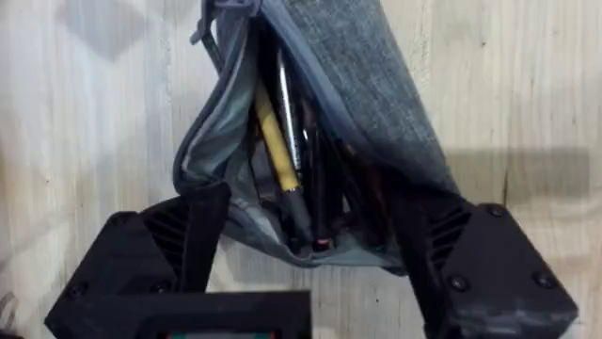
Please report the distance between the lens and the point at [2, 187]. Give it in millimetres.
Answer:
304 mm
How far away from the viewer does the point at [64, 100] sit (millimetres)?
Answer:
280 mm
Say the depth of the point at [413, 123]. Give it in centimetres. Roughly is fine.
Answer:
16 cm
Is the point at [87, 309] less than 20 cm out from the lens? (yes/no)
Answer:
Yes
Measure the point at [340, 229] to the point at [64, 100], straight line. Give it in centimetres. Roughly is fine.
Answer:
25 cm
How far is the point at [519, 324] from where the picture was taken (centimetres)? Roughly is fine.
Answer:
10 cm
